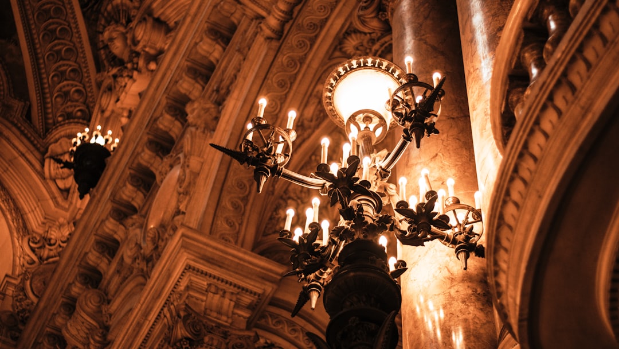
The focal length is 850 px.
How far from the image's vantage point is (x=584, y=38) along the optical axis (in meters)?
2.35

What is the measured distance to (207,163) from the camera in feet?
27.0

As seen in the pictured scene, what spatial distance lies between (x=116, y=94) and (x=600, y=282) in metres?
12.5

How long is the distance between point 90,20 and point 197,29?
26.8 ft

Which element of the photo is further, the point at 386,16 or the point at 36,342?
the point at 36,342

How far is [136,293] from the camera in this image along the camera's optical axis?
9.04 meters

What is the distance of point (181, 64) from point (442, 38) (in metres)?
4.98

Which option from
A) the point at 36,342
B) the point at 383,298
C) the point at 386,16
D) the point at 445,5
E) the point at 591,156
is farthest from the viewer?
the point at 36,342

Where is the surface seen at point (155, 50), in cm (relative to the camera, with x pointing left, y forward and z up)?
(236, 1305, 190)

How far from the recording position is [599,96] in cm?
231

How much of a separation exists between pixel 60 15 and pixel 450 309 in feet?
48.7

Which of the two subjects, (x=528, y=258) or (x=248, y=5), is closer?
(x=528, y=258)

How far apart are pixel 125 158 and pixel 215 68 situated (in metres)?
1.79

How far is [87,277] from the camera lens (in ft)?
35.6

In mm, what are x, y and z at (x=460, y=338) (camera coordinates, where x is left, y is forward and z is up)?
(-701, 3957, -762)

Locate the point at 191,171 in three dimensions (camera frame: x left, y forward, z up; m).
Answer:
(1.15, 8.27, 0.03)

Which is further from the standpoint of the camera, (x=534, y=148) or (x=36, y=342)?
(x=36, y=342)

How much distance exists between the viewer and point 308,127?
27.9 ft

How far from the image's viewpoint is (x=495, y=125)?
9.76 feet

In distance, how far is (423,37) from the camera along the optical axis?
5.76 meters

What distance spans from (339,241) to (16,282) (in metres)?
11.8

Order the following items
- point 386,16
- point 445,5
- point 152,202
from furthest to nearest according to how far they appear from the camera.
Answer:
point 152,202, point 386,16, point 445,5

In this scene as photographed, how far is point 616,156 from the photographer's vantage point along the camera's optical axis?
7.79 ft
